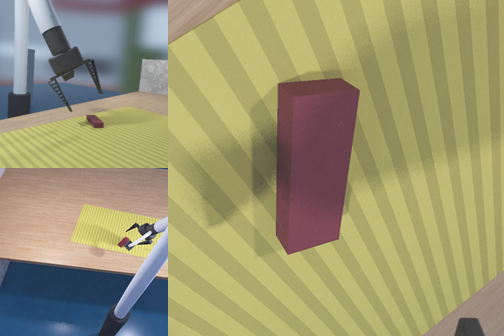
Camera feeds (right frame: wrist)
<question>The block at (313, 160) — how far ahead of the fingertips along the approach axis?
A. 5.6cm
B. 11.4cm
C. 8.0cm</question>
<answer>A</answer>
